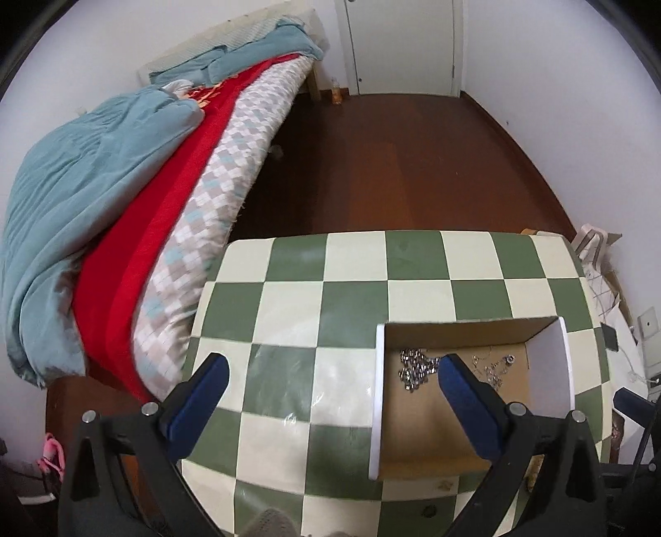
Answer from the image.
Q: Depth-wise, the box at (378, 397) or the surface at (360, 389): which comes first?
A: I'd say the box at (378, 397).
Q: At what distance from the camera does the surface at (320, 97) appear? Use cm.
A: 167.0 cm or so.
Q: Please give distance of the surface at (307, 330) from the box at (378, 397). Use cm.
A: Roughly 12.9 cm.
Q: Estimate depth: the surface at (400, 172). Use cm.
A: Close to 105.6 cm.
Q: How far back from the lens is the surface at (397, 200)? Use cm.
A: Looks like 96.6 cm.
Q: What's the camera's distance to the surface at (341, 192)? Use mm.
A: Roughly 1033 mm.
